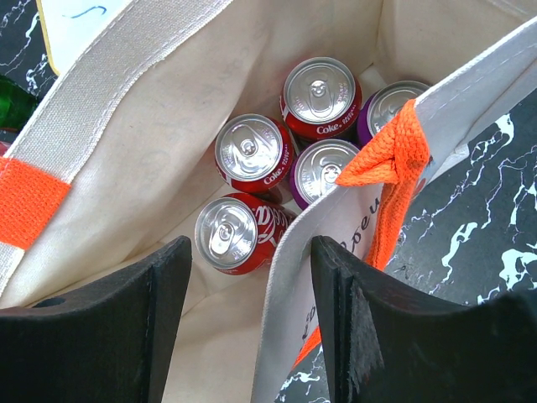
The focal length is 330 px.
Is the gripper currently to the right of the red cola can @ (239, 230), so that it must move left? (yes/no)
Yes.
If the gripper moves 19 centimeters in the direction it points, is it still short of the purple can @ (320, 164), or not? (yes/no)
No.
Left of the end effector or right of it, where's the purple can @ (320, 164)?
Going by the photo, right.
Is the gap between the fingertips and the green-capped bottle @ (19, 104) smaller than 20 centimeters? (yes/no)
No.
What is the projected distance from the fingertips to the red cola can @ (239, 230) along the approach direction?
Roughly 61 millimeters.
